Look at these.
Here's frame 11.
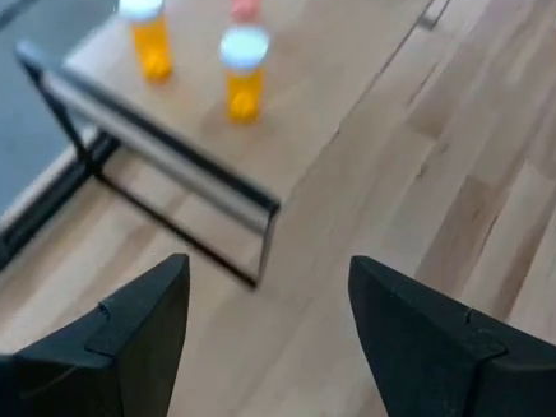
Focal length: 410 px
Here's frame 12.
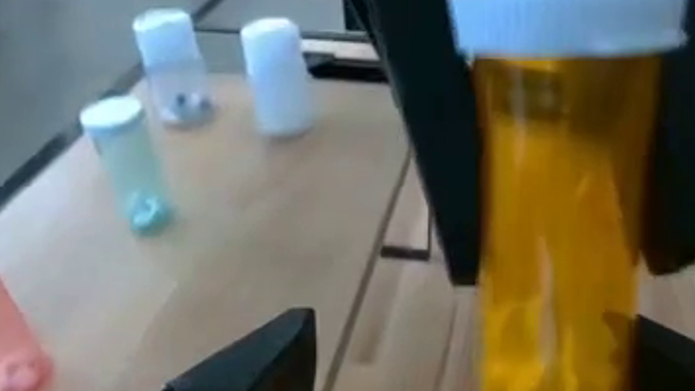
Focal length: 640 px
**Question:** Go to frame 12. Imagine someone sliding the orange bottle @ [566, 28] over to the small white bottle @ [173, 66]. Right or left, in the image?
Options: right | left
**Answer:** left

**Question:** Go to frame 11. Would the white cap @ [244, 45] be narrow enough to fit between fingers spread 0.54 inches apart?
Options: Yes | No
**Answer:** No

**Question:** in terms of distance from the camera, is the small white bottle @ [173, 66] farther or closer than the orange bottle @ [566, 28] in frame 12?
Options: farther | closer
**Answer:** farther

